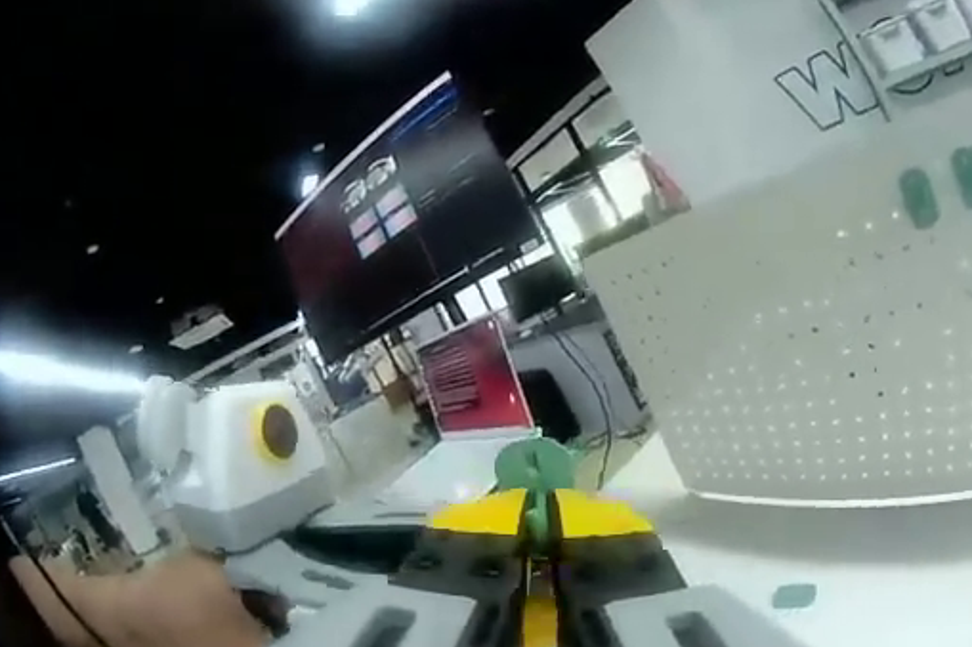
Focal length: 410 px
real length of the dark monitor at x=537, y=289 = 0.6 metres
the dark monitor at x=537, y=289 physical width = 0.3 metres
